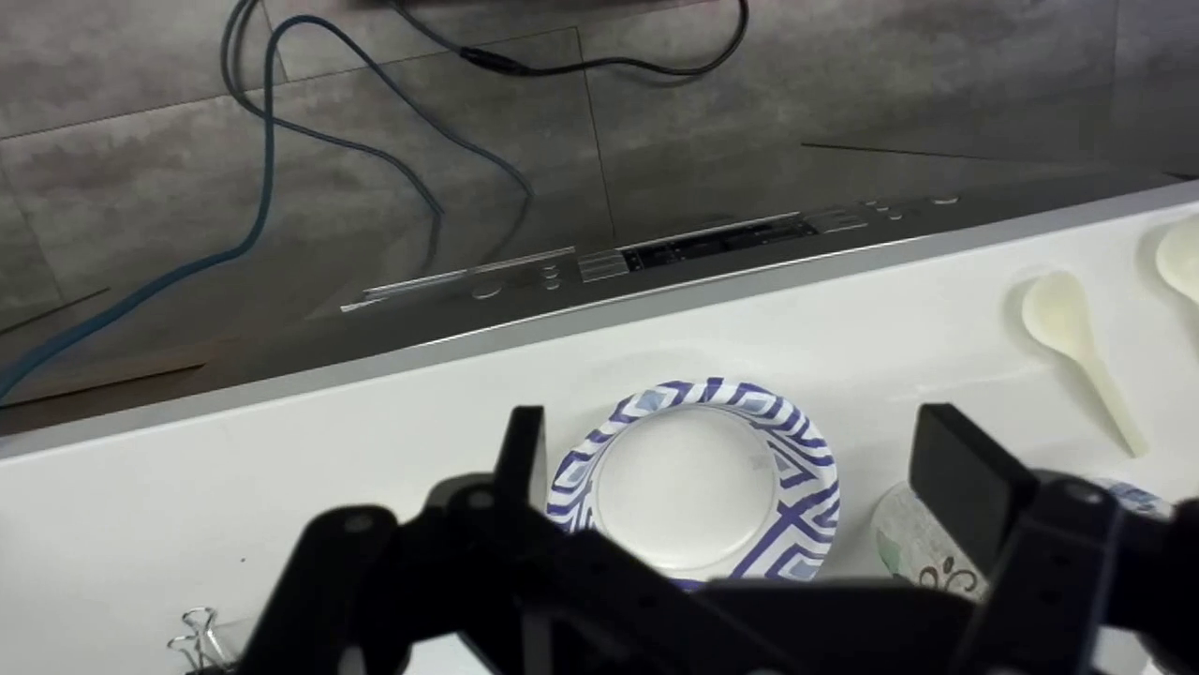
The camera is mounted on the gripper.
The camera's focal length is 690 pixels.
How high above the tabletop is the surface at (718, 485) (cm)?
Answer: Its height is 0 cm.
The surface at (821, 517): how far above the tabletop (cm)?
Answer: Its height is 3 cm.
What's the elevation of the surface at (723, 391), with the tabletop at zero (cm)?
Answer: It's 4 cm up.
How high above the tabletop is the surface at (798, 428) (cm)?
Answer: Its height is 4 cm.
